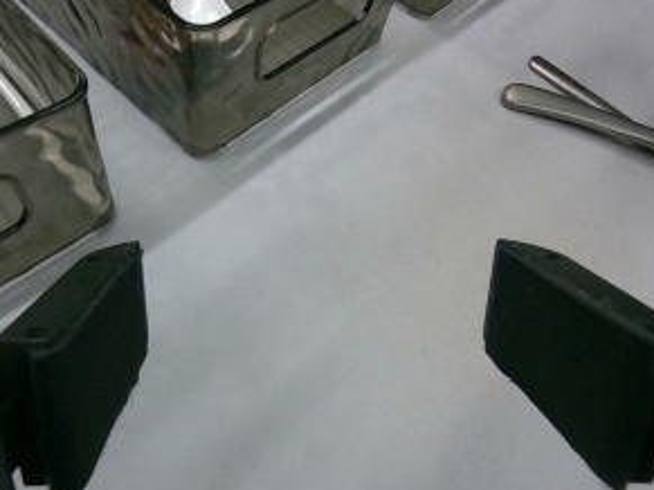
> Kindly provide the distance between the surface at 142,50 and the surface at 165,313.
11 centimeters.
> The surface at 102,475 is how far from the camera?
16 centimeters.
> In this picture, how far from the camera is the surface at 619,77?
33 centimeters.
> Given the surface at 165,124 and the surface at 142,50, return the one closer to the camera.
The surface at 142,50.
